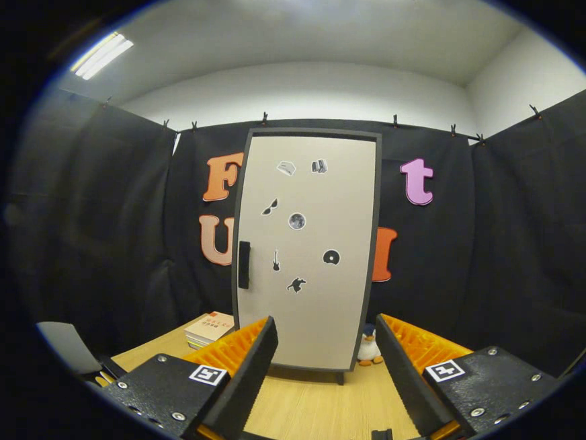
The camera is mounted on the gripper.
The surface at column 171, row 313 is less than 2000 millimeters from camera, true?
yes

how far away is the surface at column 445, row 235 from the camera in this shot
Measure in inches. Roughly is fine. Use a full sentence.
The camera sees the surface at column 445, row 235 at a depth of 38 inches.

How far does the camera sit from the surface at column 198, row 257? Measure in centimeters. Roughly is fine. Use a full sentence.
The surface at column 198, row 257 lies at roughly 128 centimeters from the camera.

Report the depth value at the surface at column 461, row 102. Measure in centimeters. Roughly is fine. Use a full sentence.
From where the picture was taken, the surface at column 461, row 102 is about 109 centimeters away.

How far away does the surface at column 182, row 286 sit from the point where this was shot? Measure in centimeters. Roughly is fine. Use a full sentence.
The distance from the camera to the surface at column 182, row 286 is 126 centimeters.

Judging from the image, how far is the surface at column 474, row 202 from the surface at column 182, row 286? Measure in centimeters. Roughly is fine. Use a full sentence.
Taking depth into account, the surface at column 474, row 202 and the surface at column 182, row 286 are 186 centimeters apart.

